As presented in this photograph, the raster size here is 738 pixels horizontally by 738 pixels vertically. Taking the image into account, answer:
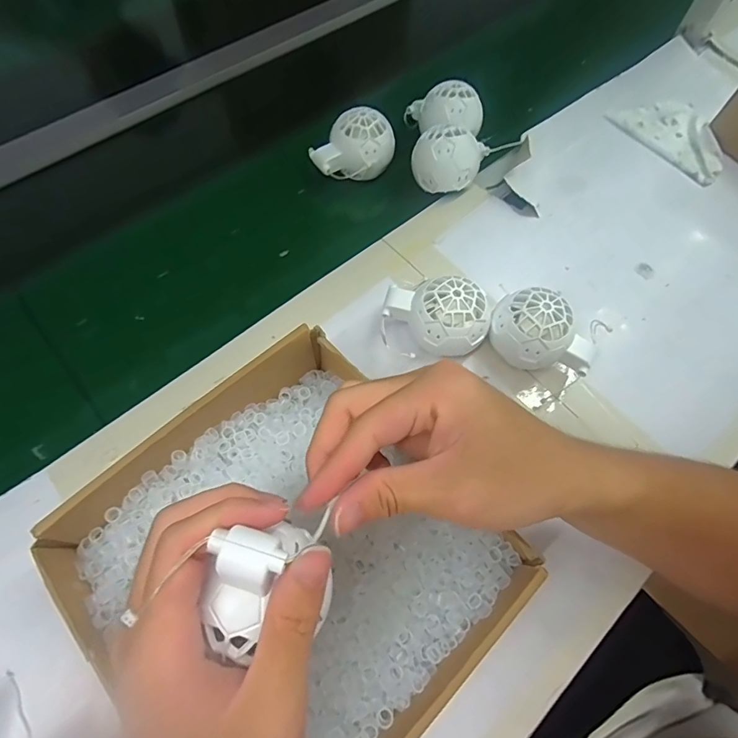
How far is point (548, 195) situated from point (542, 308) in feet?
0.571

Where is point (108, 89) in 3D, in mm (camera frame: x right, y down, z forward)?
(-530, -569, 922)

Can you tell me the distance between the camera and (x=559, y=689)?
0.283 meters

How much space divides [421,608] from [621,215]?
0.401 meters

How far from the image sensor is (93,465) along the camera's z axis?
0.328m

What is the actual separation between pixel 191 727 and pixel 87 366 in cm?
29.4

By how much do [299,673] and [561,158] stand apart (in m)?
0.491

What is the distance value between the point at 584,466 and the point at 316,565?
0.131 meters

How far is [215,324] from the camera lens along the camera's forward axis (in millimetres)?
412

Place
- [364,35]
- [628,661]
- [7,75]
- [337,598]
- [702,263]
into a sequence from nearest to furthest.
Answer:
1. [337,598]
2. [702,263]
3. [628,661]
4. [7,75]
5. [364,35]

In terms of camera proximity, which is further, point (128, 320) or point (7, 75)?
point (7, 75)

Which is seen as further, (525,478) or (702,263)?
(702,263)

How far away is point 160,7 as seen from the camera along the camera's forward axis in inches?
37.17

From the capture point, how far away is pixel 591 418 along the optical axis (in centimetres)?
35.9

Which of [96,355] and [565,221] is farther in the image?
[565,221]

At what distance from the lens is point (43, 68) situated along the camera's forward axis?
2.663ft

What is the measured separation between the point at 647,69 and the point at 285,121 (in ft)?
3.268

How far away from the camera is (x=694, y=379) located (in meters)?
0.379

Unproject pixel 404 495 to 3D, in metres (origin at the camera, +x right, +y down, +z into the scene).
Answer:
(0.015, 0.056, 0.199)

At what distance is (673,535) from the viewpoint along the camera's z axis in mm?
236

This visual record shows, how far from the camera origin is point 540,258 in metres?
0.429

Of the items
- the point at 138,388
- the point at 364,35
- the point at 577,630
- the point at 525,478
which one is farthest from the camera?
the point at 364,35

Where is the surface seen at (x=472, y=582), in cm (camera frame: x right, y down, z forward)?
(5.9, 12.2, 25.9)
